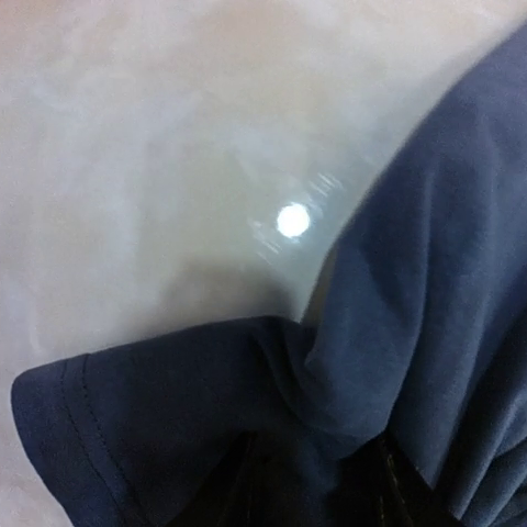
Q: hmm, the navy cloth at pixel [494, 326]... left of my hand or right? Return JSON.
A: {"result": "right"}
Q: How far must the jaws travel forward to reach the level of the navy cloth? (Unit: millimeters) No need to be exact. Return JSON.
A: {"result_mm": 24}
